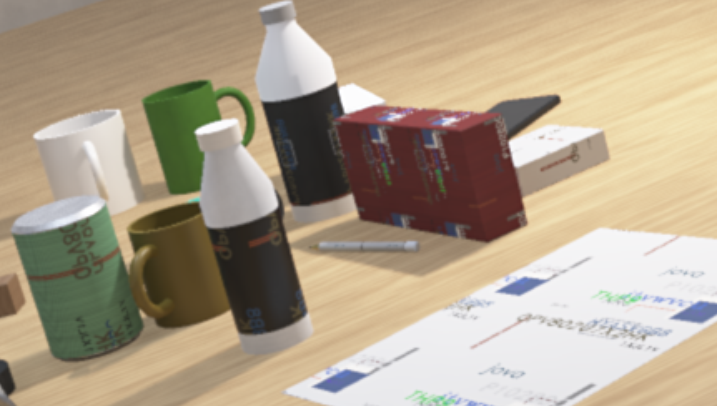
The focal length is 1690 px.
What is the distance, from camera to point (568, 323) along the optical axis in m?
1.076

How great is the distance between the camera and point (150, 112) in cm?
168.8

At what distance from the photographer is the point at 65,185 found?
5.543 feet

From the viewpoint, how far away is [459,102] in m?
1.782

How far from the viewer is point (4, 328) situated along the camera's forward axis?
139.9cm

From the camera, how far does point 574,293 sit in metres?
1.126

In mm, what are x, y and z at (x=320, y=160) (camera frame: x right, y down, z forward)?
(-33, -37, 1454)

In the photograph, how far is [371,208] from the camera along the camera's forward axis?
1.413 meters

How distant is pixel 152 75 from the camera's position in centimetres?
250.6

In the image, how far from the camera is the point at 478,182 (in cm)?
127.3

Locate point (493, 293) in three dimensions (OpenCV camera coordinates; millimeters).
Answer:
(93, 63, 1168)
